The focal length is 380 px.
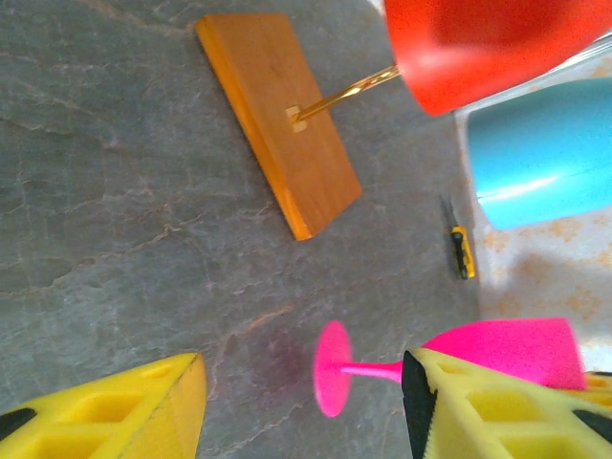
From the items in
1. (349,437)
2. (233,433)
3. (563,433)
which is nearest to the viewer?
(563,433)

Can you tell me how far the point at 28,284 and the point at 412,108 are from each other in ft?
2.085

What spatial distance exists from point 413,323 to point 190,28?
435 millimetres

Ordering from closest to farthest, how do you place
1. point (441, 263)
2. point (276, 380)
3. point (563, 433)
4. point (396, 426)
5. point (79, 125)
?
point (563, 433), point (79, 125), point (276, 380), point (396, 426), point (441, 263)

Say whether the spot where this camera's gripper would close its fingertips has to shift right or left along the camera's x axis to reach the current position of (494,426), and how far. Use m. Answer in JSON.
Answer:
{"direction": "right", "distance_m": 0.029}

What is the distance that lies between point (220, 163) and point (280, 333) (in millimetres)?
154

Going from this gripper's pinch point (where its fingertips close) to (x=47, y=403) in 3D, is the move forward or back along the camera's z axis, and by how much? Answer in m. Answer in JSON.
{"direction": "back", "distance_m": 0.025}

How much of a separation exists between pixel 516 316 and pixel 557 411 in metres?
0.792

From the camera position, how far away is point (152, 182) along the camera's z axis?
26.6 cm

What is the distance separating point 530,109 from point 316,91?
9.63 inches

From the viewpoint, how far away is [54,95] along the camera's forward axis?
0.229 m

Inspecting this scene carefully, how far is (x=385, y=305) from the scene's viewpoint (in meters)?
0.468

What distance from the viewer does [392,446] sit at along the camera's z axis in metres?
0.419

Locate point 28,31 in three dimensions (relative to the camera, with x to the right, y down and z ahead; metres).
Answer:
(-0.164, -0.120, 0.225)

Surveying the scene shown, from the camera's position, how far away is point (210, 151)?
311 mm

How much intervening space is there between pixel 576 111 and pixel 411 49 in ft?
0.332

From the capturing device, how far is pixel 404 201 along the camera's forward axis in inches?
22.33

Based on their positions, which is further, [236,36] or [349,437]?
[349,437]

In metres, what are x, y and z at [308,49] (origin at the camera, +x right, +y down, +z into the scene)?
(0.009, -0.220, 0.454)

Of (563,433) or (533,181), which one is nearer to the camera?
(563,433)

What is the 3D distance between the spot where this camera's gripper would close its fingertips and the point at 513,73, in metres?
0.163

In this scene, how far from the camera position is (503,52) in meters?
0.160

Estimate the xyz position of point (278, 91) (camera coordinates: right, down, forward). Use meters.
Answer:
(-0.022, -0.134, 0.360)

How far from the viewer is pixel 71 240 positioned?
220mm

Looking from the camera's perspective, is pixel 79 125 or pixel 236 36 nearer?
pixel 79 125

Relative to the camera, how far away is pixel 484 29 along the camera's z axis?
15.5 centimetres

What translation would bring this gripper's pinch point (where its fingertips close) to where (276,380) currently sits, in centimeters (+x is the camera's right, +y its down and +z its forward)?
(-2.2, 9.1, 22.1)
